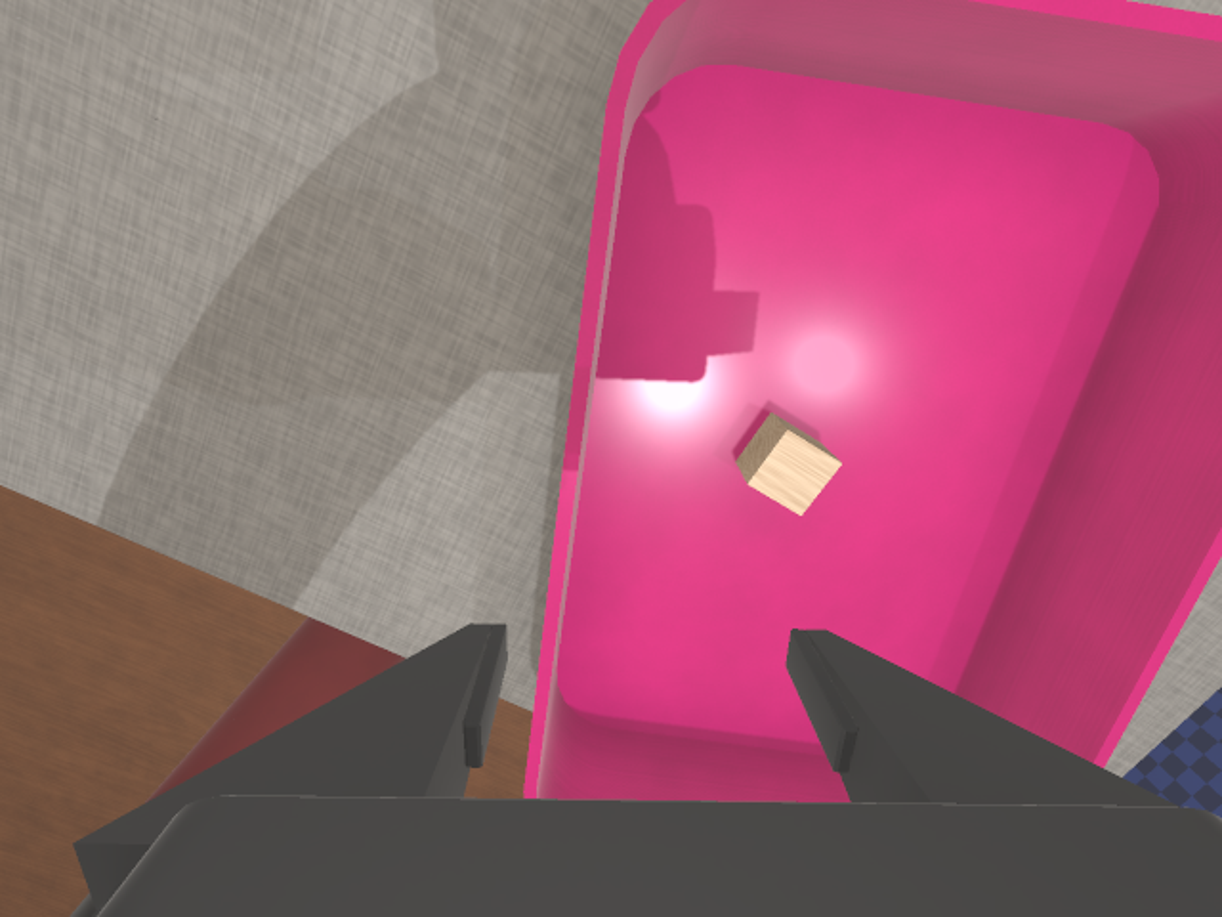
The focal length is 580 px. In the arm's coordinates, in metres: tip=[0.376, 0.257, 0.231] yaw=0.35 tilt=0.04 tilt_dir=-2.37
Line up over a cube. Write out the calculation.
Cube: pixel (787, 465)
Spot straight below the gripper: (634, 421)
Gap right in the picture ≈ 0.059 m
Gap up in the picture ≈ -0.009 m
Picture right, in the arm's axes = (cos(yaw), sin(yaw)) = (cos(0.35), sin(0.35)) = (0.939, 0.343)
Picture up, in the arm's axes = (-sin(yaw), cos(yaw)) = (-0.343, 0.939)
Move = gap right · picture right + gap up · picture up = 0.059 · (0.939, 0.343) + (-0.009) · (-0.343, 0.939) = (0.058, 0.012) m
New position = tip + move = (0.376, 0.257) + (0.058, 0.012) = (0.434, 0.269) m
Length of the move = √(0.058² + 0.012²) = 0.059 m
Lined up before moving (within 0.02 m)? 0.059 ≥ 0.02, so no
